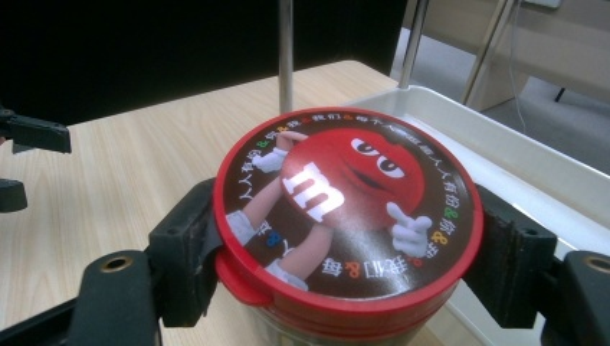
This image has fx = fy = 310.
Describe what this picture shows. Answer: A black gripper holds a round container with a red-rimmed lid showing a red M&M's cartoon character, above a light wooden table beside a white tray.
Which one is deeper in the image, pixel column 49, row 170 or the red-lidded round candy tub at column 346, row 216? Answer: pixel column 49, row 170
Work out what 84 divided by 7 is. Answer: It is 12.
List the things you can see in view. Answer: A round candy container, black gripper fingers, a wooden table, a white tray and metal poles.
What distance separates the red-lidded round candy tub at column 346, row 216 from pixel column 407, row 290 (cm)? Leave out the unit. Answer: 2.1
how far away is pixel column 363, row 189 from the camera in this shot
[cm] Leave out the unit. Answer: 8.0
